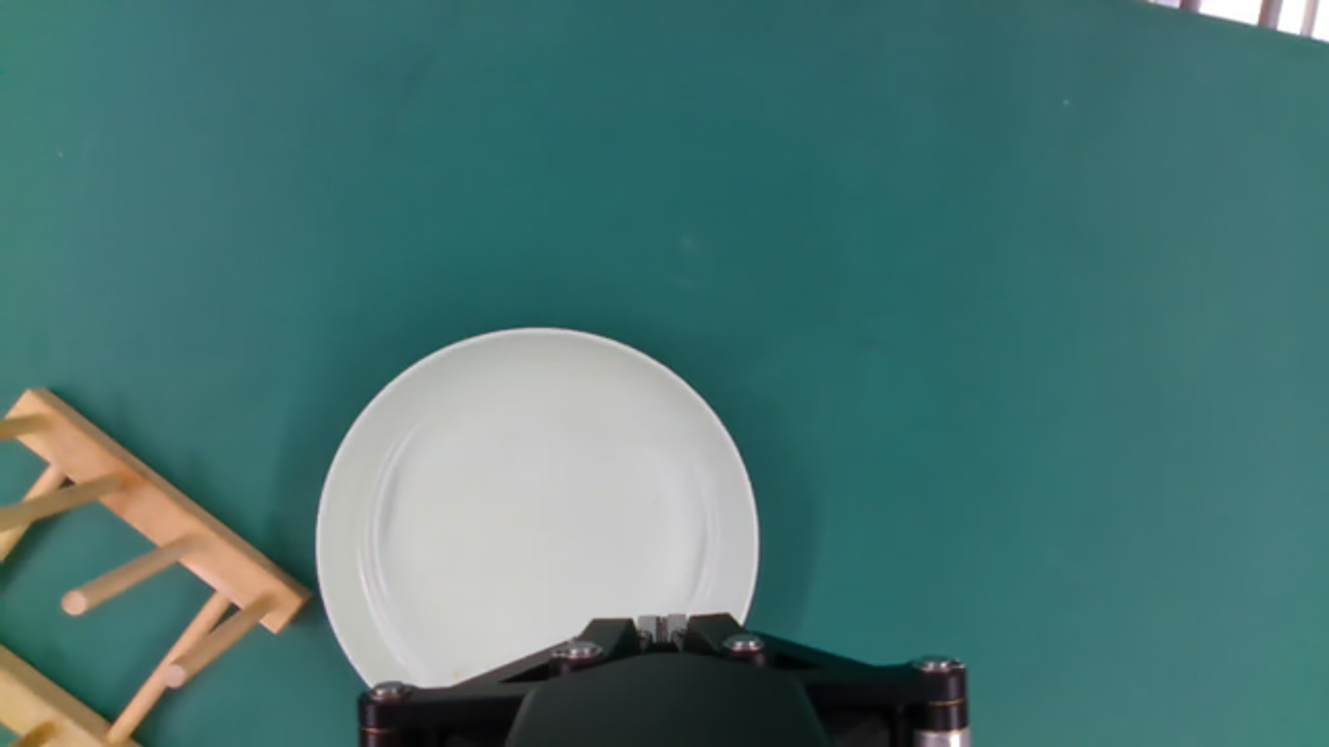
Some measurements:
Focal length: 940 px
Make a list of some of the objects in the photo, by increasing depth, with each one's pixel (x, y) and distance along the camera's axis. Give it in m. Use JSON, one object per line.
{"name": "wooden dish rack", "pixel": [86, 467], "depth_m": 0.432}
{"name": "white plate", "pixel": [507, 492], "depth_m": 0.450}

